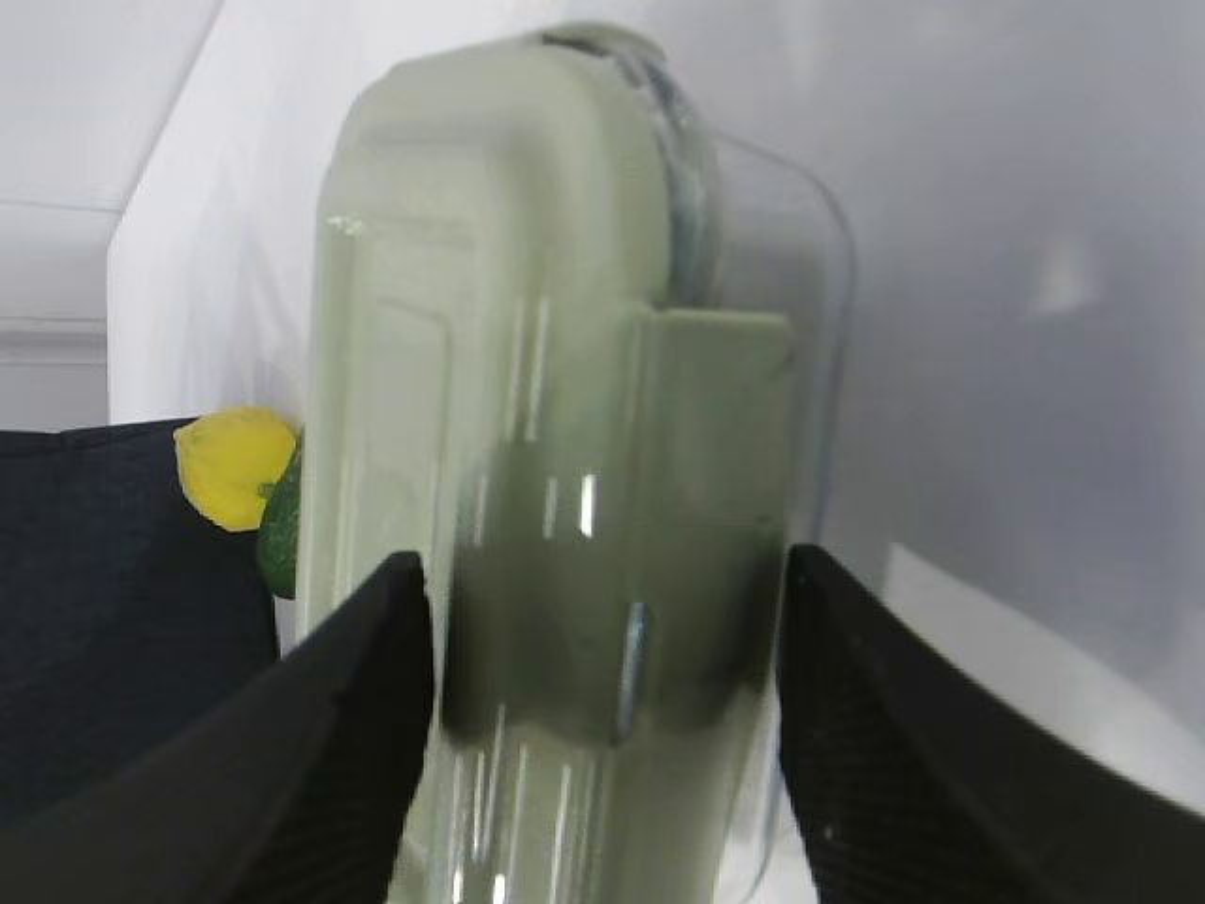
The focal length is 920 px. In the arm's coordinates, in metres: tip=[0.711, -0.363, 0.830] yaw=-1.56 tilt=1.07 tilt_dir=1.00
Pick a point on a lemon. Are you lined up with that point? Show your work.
Lemon: pixel (234, 468)
Spot straight below the gripper: (597, 612)
Offset right in the picture: about -0.279 m
Offset up in the picture: about 0.026 m
Picture right, in the arm's axes = (cos(yaw), sin(yaw)) = (cos(-1.56), sin(-1.56)) = (0.011, -1.000)
Picture up, in the arm's axes = (-sin(yaw), cos(yaw)) = (1.000, 0.011)
Move = offset right * picture right + offset up * picture up = -0.279 * (0.011, -1.000) + 0.026 * (1.000, 0.011) = (0.023, 0.279) m
New position = tip + move = (0.711, -0.363) + (0.023, 0.279) = (0.734, -0.084) m
Length of the move = sqrt(0.023^2 + 0.279^2) = 0.280 m
Lined up (within 0.02 m)? 0.280 >= 0.02, so no
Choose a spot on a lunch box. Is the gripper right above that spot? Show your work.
Lunch box: pixel (563, 471)
Spot straight below the gripper: (597, 612)
Offset right in the picture: about 0.015 m (as if seen from straight overhead; perspective puts the point's pixel left of the landing spot)
Offset up in the picture: about 0.019 m
Picture right, in the arm's axes = (cos(yaw), sin(yaw)) = (cos(-1.56), sin(-1.56)) = (0.011, -1.000)
Picture up, in the arm's axes = (-sin(yaw), cos(yaw)) = (1.000, 0.011)
Move = offset right * picture right + offset up * picture up = 0.015 * (0.011, -1.000) + 0.019 * (1.000, 0.011) = (0.019, -0.015) m
New position = tip + move = (0.711, -0.363) + (0.019, -0.015) = (0.730, -0.378) m
Length of the move = sqrt(0.019^2 + (-0.015)^2) = 0.024 m
Lined up (within 0.02 m)? 0.024 >= 0.02, so no
